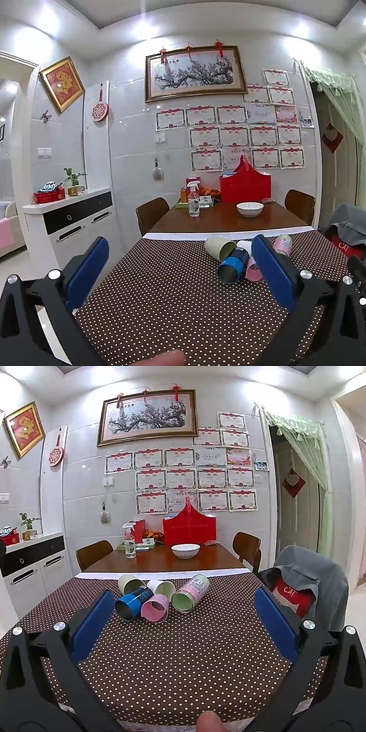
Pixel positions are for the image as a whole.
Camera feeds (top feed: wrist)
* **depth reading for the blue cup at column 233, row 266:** 0.41 m.
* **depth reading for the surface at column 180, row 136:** 1.56 m.
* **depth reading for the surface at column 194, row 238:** 0.75 m.
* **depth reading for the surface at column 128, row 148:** 1.67 m.
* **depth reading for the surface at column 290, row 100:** 1.32 m.
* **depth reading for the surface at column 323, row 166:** 1.98 m.
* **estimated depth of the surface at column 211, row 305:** 0.34 m.
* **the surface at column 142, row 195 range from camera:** 1.69 m.
